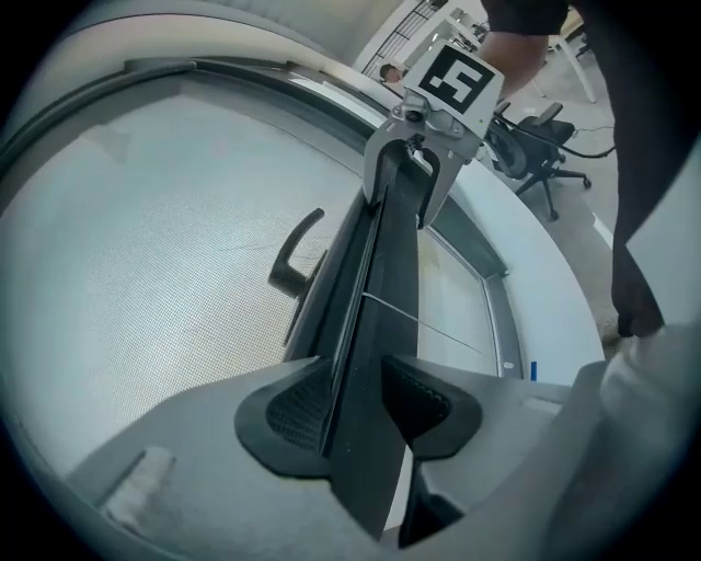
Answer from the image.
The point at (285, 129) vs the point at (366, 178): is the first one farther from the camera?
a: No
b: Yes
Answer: b
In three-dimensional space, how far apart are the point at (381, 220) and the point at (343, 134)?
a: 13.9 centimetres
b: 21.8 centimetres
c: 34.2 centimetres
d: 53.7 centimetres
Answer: c
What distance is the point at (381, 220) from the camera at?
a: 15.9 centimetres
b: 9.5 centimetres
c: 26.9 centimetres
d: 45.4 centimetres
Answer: a
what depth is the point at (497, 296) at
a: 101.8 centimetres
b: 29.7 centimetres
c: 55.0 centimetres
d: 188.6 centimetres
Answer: c
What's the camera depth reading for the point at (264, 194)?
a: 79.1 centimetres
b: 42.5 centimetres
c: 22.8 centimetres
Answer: c
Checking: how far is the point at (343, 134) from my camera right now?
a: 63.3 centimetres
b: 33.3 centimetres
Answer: b
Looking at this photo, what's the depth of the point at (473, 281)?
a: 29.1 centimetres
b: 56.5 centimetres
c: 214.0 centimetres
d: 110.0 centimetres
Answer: b
